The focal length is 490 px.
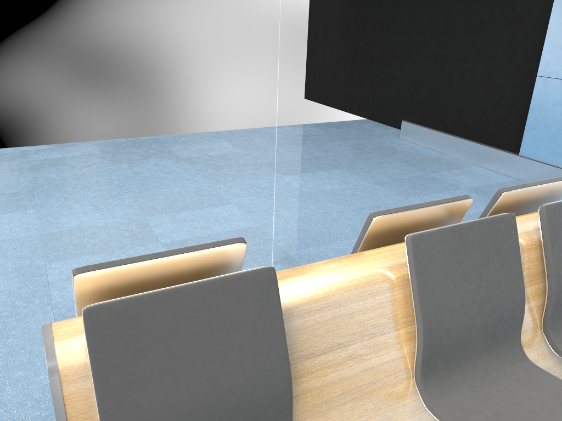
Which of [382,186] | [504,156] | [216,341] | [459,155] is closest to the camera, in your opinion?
[216,341]

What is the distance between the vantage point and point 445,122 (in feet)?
20.6

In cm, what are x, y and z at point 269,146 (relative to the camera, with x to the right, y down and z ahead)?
(-14, -78, 592)

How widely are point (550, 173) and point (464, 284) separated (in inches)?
147

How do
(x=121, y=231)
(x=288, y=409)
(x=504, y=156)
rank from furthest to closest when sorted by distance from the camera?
(x=504, y=156) → (x=121, y=231) → (x=288, y=409)

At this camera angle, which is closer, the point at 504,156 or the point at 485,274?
the point at 485,274

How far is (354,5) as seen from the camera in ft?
24.8

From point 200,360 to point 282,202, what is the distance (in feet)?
10.0

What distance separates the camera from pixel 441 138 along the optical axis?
589 cm

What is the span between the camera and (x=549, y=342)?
6.16 ft

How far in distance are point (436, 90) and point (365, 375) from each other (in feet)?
18.1

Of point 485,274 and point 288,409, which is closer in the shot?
point 288,409

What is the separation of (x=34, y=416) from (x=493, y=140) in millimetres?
5348

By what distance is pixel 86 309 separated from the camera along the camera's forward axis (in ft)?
3.61

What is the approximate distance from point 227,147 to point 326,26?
370cm

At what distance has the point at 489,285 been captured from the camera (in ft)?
5.48

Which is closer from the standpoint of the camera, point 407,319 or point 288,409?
point 288,409

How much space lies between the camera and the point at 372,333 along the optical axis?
1536 mm

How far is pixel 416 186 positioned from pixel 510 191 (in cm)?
279

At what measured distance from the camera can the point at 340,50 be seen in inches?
317

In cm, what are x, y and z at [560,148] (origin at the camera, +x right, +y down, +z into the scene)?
(266, -59, 463)

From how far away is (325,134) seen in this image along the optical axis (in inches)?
262

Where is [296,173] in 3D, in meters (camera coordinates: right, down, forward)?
(0.16, -0.38, 4.98)
